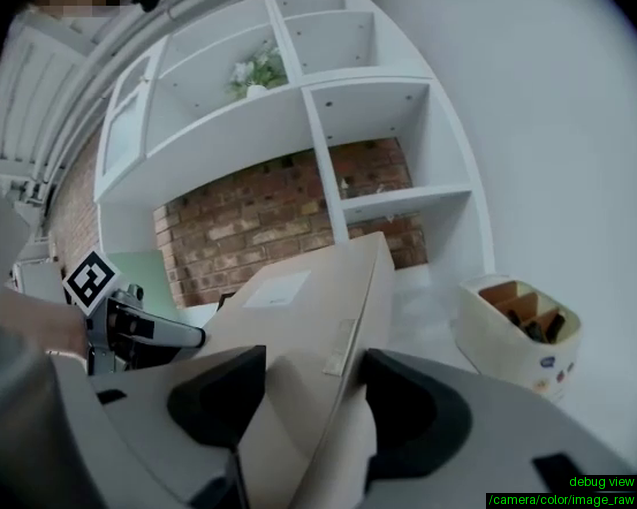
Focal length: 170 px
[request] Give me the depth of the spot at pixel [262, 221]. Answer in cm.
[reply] About 58.9 cm
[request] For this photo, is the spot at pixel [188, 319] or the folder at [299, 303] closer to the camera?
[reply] The folder at [299, 303]
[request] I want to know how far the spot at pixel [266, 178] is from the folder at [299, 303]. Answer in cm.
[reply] About 57.4 cm
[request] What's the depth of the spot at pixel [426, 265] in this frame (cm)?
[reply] About 48.1 cm
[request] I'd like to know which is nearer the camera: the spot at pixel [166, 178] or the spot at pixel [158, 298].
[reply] The spot at pixel [166, 178]
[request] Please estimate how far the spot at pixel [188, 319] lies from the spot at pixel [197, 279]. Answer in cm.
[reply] About 16.7 cm
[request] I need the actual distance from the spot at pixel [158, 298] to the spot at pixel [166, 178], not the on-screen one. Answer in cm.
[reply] About 44.0 cm
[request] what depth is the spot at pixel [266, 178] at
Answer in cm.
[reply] About 57.9 cm
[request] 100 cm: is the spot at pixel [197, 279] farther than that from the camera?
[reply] No
